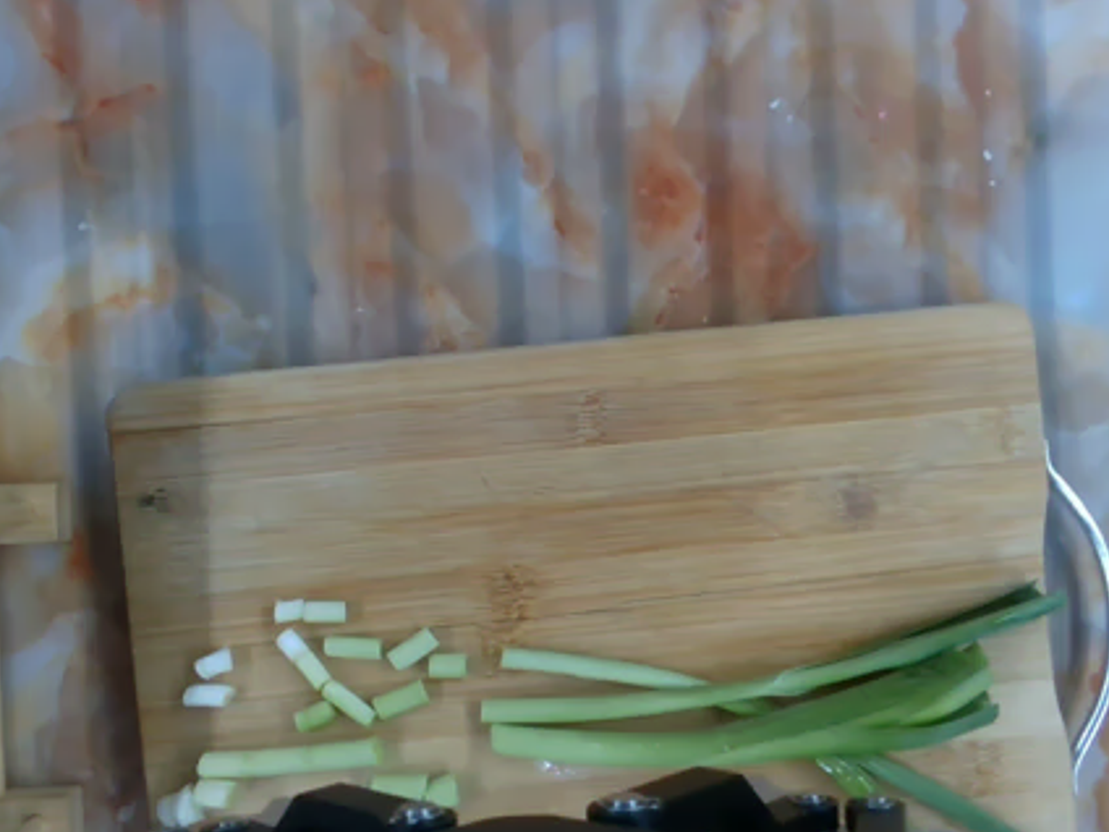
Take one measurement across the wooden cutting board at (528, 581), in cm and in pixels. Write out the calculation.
Physical span ≈ 33.5 cm
Edges: (131, 619), (1043, 533)
Span in the image = sqrt((1043 - 131)^2 + (619 - 533)^2) = 916 px
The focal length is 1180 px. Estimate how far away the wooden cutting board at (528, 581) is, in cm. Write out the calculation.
Depth = focal length * physical span / span in the image = 1180 * 33.5 / 916 = 43.2 cm
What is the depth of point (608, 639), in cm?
43.2
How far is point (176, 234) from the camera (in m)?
0.445
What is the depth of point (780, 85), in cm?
45.0
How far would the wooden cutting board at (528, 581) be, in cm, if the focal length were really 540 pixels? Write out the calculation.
Depth = focal length * physical span / span in the image = 540 * 33.5 / 916 = 19.7 cm
